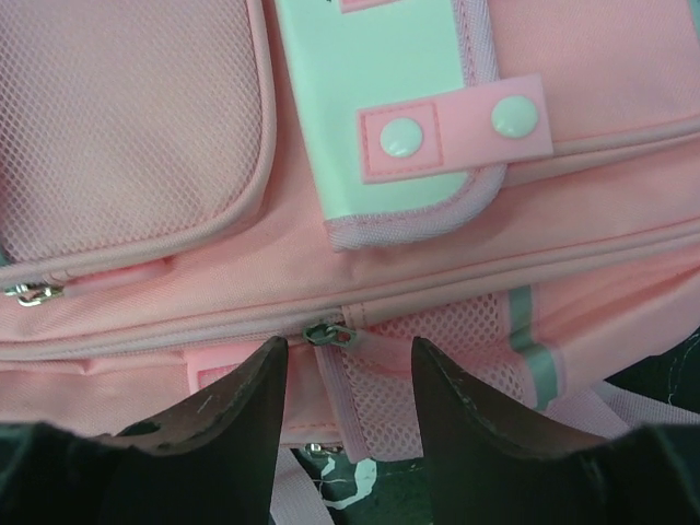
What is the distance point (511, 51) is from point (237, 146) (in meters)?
0.089

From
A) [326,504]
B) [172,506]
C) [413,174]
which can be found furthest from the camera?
[326,504]

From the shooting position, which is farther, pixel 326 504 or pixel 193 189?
pixel 326 504

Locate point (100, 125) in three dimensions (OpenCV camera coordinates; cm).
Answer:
(-7.9, -4.4, 13.1)

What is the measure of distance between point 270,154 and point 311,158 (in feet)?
0.042

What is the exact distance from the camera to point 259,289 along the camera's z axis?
13.9 centimetres

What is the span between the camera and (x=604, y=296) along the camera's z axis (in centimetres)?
15.1

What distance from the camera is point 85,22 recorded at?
0.428 ft

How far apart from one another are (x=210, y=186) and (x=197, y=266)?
0.091 feet

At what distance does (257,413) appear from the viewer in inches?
3.89

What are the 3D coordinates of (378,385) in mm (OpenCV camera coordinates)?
(9, 42, 153)

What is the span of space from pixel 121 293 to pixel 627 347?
175 millimetres

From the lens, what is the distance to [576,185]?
139 millimetres

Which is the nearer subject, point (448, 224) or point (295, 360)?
point (448, 224)

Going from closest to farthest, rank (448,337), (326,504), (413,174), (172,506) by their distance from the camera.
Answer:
(172,506), (413,174), (448,337), (326,504)

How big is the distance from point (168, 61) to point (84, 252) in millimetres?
64

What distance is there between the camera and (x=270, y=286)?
13.9cm

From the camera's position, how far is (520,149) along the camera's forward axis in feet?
0.392

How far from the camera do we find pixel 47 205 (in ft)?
0.433

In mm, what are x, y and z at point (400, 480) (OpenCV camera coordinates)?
(25, 113, 225)

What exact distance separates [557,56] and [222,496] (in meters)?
0.148

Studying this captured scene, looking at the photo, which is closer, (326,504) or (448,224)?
(448,224)

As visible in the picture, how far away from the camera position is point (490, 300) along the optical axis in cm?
14.8
